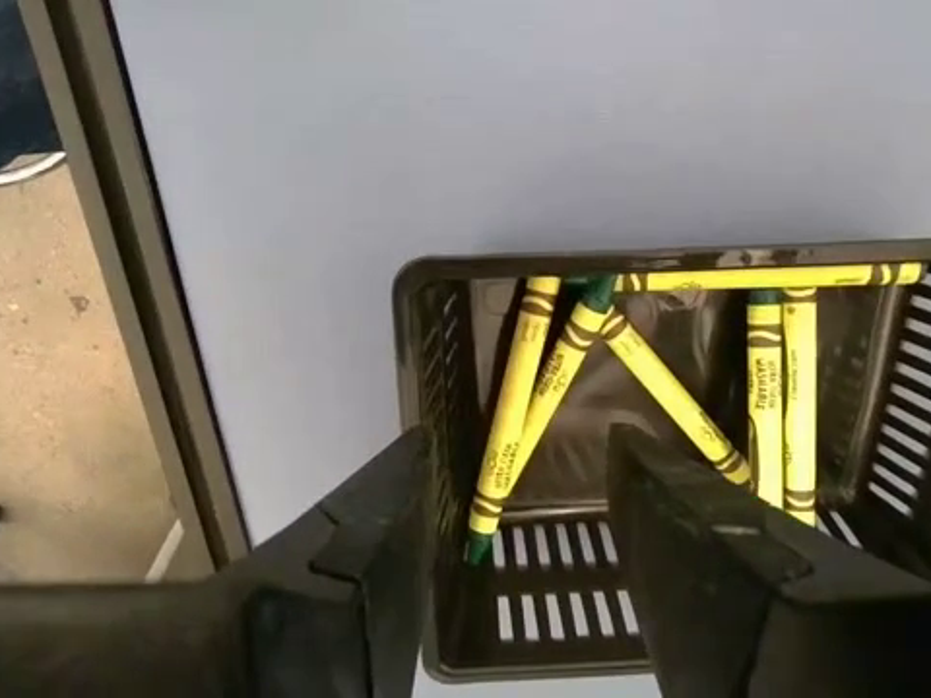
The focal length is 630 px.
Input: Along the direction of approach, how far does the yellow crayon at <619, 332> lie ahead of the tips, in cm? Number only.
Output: 6.9
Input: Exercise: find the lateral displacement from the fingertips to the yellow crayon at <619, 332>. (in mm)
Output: 30 to the right
